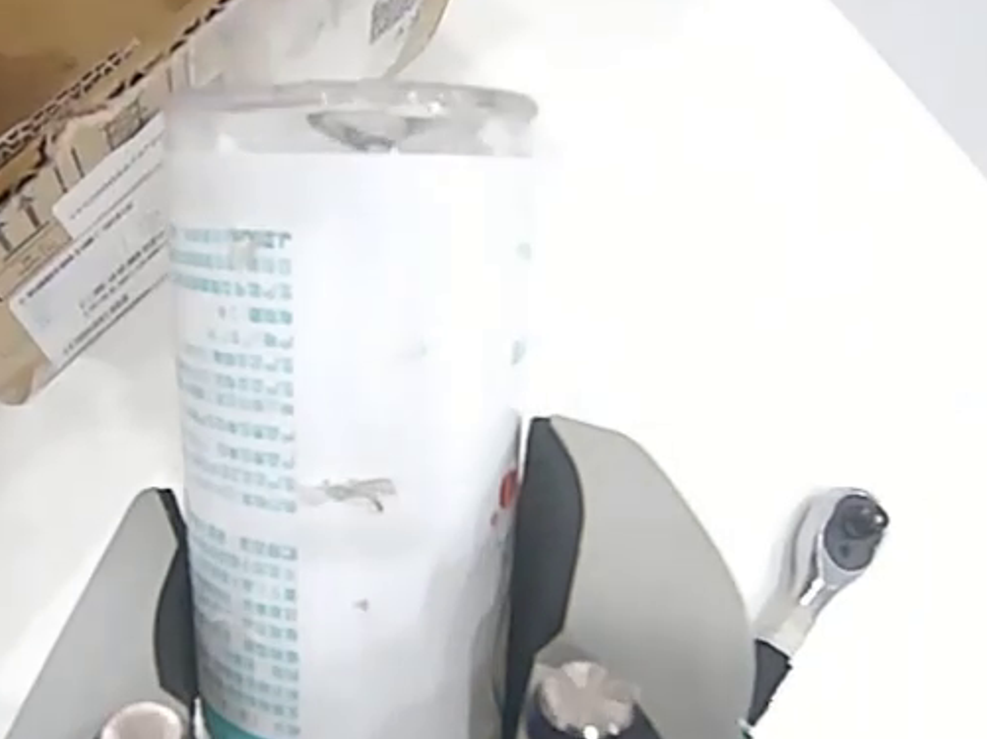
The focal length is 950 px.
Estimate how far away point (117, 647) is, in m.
0.098
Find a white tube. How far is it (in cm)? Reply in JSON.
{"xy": [353, 249], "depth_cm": 8.2}
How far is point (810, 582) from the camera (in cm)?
39.8
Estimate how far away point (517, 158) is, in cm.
8.6
